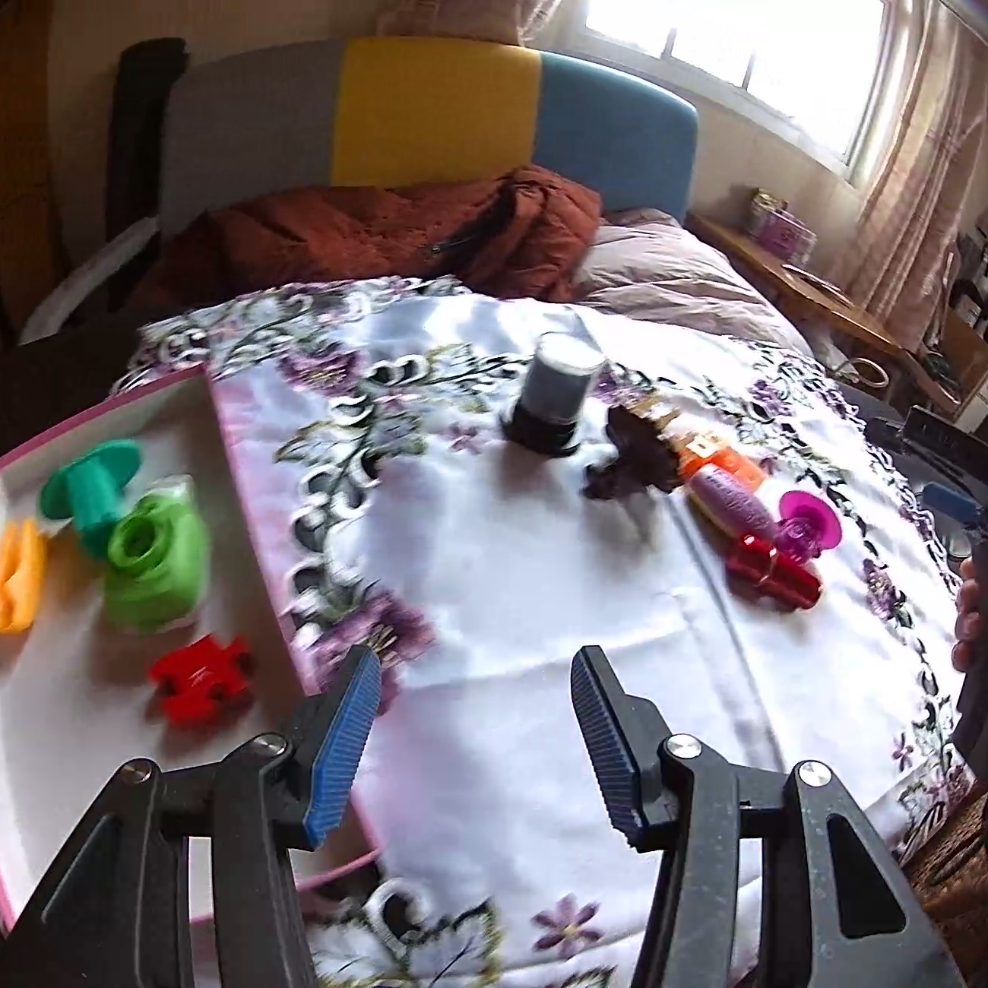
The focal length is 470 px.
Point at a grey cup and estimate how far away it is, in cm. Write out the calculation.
Pixel: (558, 396)
Edge pixels: (523, 382), (582, 406)
Apparent size = √((582 - 523)² + (406 - 382)²) = 64 px
Physical size ≈ 3.9 cm
Depth = focal length × physical size / apparent size = 470 × 3.9 / 64 = 28.6 cm
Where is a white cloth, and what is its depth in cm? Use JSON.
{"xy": [546, 609], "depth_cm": 22.4}
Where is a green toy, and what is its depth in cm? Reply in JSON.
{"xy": [155, 563], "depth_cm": 16.5}
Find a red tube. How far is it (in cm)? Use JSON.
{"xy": [774, 571], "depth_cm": 24.3}
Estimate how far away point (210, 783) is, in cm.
6.5
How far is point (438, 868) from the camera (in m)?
0.15
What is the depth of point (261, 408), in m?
0.28
